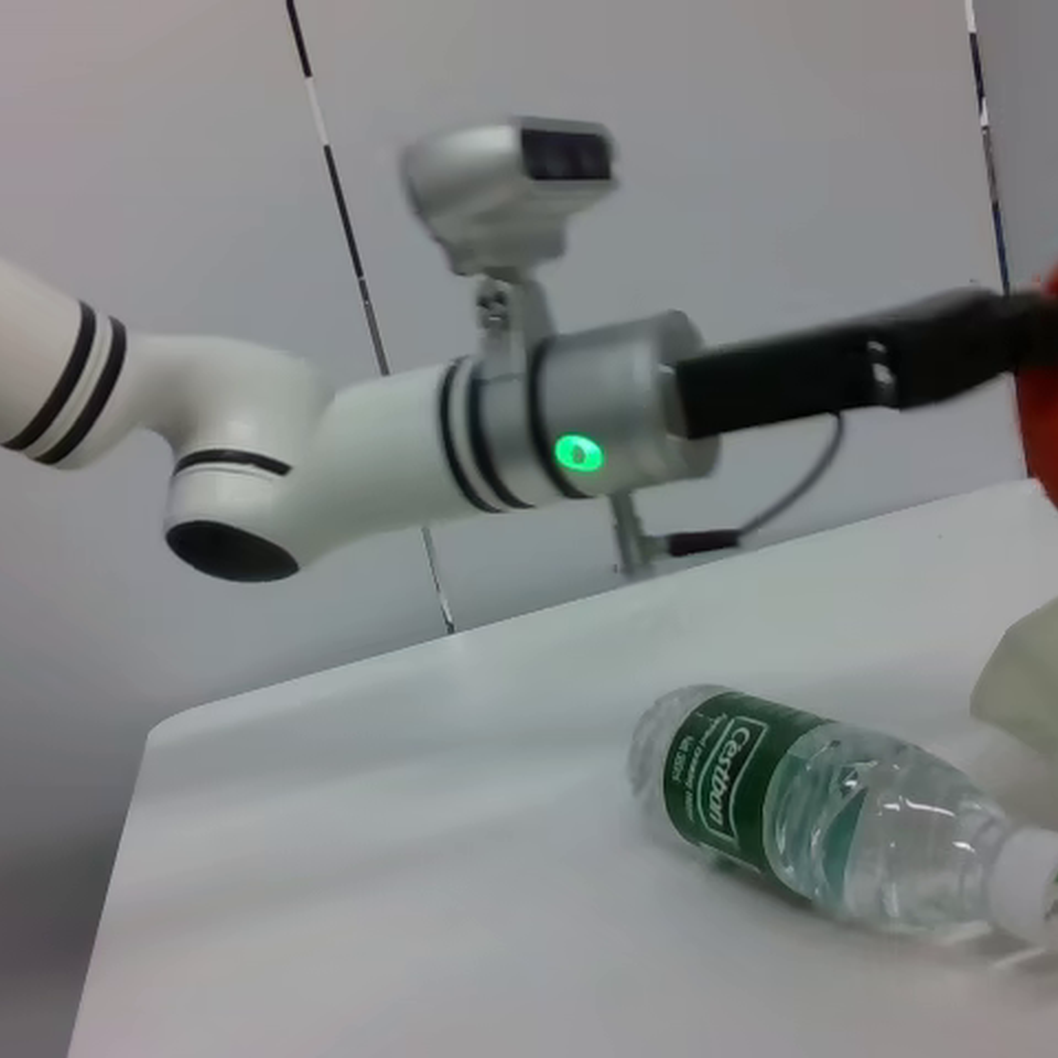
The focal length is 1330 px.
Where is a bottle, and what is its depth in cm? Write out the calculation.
Pixel: (851, 816)
Endpoints: (838, 917), (890, 738)
Size in the image = √((890 − 838)² + (917 − 738)²) = 186 px
Actual size ≈ 6.1 cm
Distance from the camera = focal length × actual size / size in the image = 1330 × 6.1 / 186 = 43.6 cm
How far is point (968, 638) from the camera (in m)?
0.67
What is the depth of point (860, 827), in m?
0.42
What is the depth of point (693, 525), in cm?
88.7
